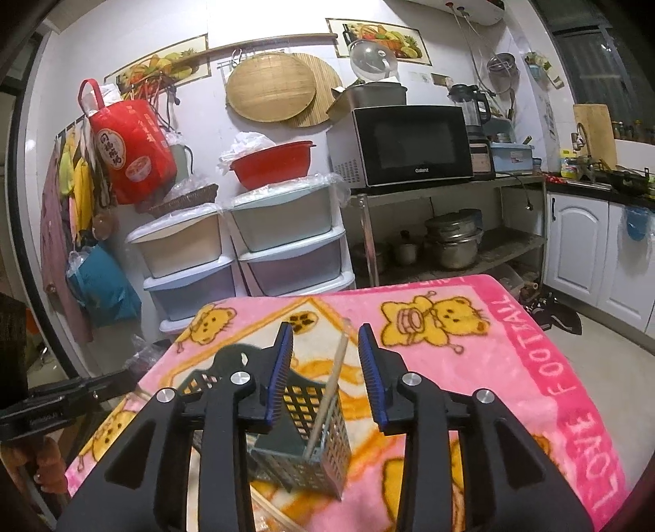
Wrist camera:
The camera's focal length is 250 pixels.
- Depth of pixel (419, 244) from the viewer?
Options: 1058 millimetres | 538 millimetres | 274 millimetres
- 1058 millimetres
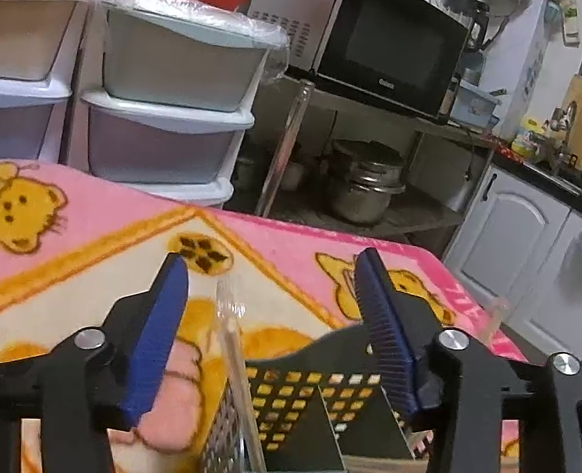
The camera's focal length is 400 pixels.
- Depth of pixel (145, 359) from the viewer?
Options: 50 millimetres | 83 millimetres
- 83 millimetres
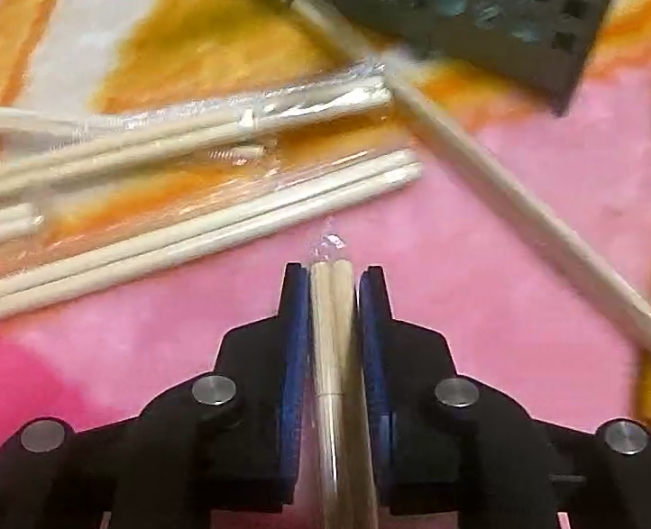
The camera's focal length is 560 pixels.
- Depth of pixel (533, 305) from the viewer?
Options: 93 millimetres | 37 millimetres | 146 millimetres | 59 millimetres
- 146 millimetres
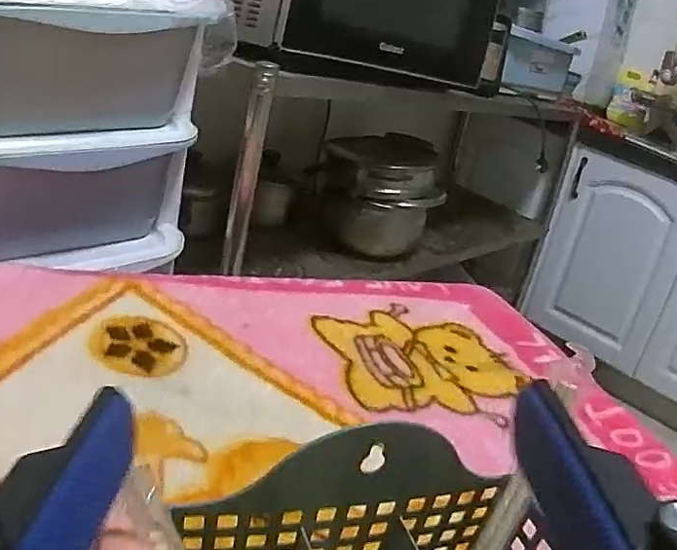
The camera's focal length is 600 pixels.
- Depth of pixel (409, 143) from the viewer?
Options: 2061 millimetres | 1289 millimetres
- 1289 millimetres
